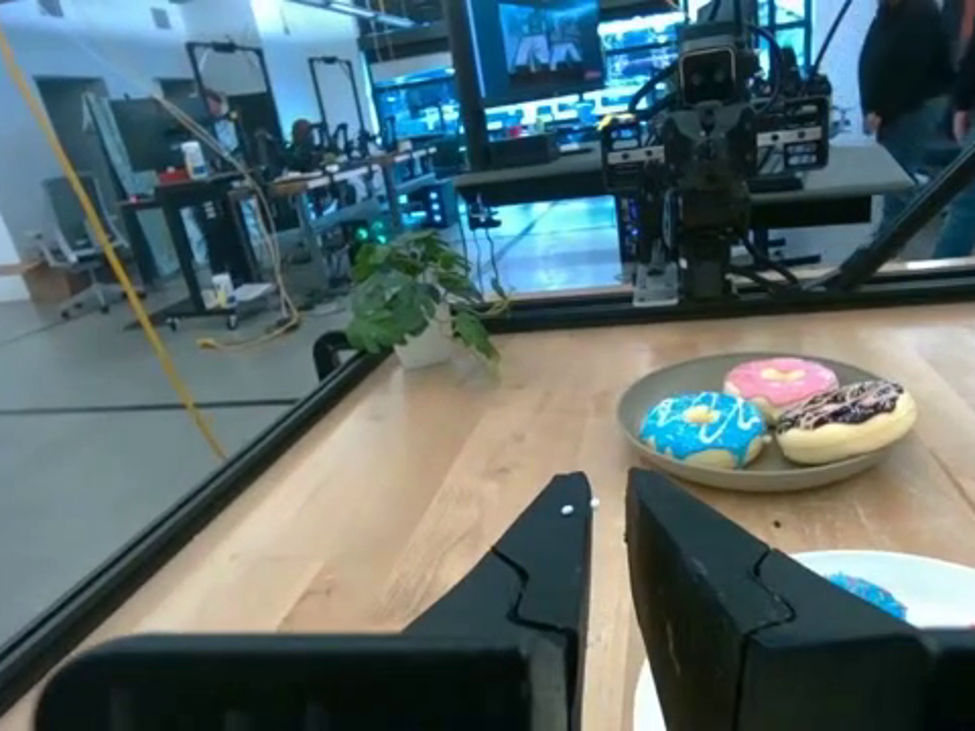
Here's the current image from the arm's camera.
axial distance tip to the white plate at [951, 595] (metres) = 0.143
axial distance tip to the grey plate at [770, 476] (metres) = 0.249
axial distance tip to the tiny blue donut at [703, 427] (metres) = 0.296
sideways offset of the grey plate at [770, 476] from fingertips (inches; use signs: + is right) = +5.0
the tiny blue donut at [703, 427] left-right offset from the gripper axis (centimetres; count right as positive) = +9.6
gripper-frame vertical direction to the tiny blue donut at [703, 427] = down
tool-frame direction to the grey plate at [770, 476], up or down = down
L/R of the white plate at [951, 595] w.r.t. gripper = right
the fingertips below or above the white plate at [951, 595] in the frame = above
